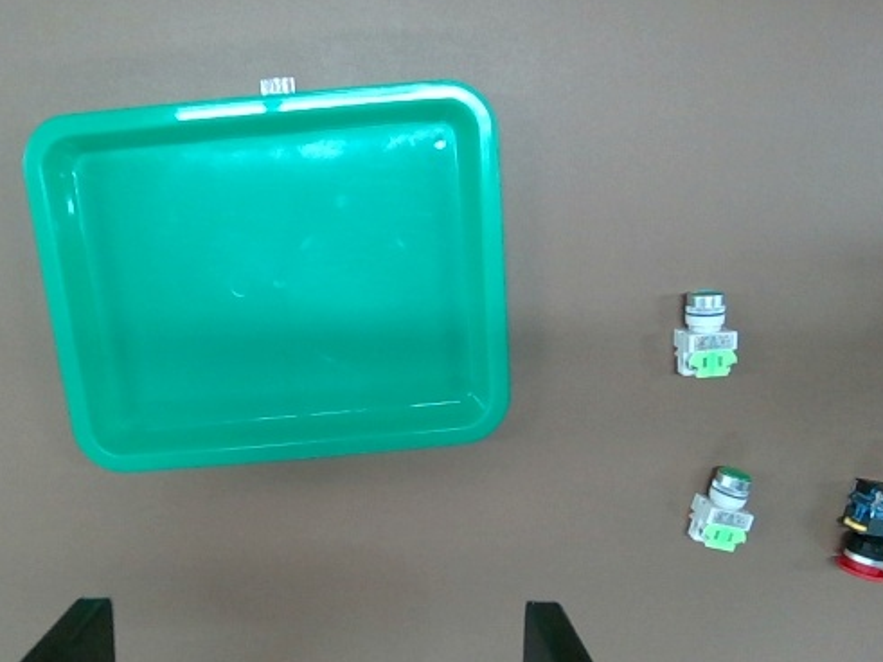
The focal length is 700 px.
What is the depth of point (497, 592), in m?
0.595
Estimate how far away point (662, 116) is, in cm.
50.8
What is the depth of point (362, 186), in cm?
51.5
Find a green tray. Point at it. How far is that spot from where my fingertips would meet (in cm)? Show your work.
Where the fingertips would meet: at (321, 616), depth: about 16.4 cm
Green tray: at (274, 268), depth: about 52.8 cm
Forward = object depth - fingertip depth = 52.8 - 16.4 = 36.4 cm
Right of the fingertips: about -5.8 cm
Down from the fingertips: about -12.6 cm
Distance = sqrt(forward^2 + right^2 + down^2) = sqrt(36.4^2 + (-5.8)^2 + (-12.6)^2) = 39.0 cm
